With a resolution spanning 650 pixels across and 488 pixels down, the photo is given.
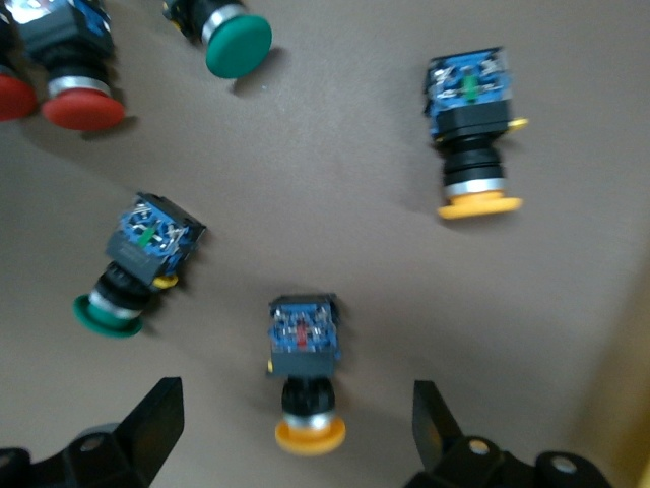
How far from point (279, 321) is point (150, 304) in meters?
0.088

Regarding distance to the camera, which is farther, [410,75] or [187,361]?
[187,361]

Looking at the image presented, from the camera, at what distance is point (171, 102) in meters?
0.222

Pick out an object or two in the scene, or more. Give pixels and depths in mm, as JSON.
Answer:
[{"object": "yellow button", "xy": [306, 381], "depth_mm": 203}]

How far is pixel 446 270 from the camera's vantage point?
21.4 cm

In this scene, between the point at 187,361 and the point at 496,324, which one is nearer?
the point at 496,324

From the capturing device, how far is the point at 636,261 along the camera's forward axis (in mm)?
203

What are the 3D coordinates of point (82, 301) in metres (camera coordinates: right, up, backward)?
(-0.132, -0.030, -0.211)

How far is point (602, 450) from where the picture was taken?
0.212m

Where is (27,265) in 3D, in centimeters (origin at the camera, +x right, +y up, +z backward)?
(-18.6, -1.3, -24.1)

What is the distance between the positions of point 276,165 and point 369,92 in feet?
0.209

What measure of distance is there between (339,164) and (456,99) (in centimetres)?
6.7

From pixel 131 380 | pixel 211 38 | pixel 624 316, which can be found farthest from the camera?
pixel 131 380

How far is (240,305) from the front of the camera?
0.229m

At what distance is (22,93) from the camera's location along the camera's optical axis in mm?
214

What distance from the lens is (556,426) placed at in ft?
0.705

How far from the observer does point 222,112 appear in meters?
0.219

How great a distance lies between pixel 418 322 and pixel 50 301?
0.225 m
